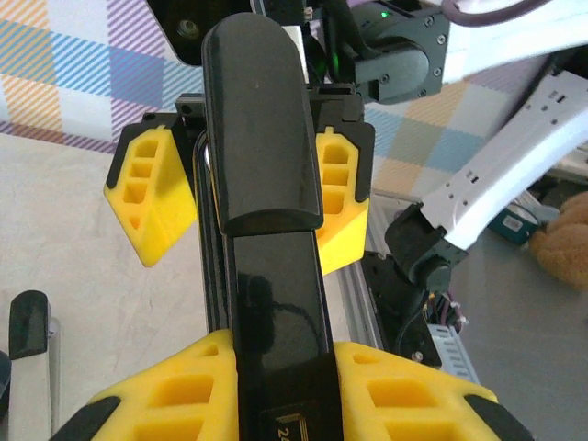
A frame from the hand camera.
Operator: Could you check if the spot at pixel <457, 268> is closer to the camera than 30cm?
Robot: nope
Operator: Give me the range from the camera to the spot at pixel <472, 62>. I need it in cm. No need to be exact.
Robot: Looks like 27cm.
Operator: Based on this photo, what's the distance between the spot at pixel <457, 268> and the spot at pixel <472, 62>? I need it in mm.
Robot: ~431mm
